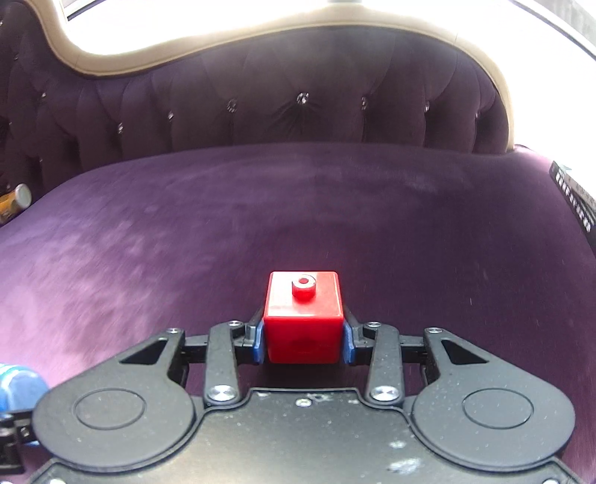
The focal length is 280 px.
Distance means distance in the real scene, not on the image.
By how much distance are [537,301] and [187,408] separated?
243mm

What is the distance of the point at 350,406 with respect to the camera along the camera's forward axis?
2.11 inches

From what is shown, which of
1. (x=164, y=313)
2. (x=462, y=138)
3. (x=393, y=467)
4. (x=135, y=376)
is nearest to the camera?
(x=393, y=467)

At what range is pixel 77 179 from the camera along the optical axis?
0.33 metres

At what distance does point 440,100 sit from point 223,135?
0.33 metres

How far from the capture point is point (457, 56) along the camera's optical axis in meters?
0.31

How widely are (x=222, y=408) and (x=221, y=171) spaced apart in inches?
11.28

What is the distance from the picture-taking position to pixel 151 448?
0.116ft

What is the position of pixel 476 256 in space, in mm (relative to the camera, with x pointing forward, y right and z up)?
(201, 142, -8)

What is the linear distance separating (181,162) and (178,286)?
20.9 cm

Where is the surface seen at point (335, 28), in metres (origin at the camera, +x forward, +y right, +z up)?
(0.301, 0.042, 0.307)

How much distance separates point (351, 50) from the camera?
1.020ft

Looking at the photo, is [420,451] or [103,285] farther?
[103,285]

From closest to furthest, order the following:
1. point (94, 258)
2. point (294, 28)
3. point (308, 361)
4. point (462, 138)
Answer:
point (308, 361) → point (94, 258) → point (294, 28) → point (462, 138)

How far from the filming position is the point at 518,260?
0.643 ft

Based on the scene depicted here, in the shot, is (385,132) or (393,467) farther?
(385,132)

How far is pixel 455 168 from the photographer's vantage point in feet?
1.04

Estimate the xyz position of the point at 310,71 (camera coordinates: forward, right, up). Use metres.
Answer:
(0.327, 0.007, 0.240)

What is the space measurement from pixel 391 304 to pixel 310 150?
0.23 metres

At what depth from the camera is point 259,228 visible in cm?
22.7

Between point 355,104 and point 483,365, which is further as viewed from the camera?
point 355,104

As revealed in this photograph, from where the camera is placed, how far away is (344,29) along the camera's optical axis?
30.0cm

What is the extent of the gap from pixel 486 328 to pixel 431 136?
0.33 m
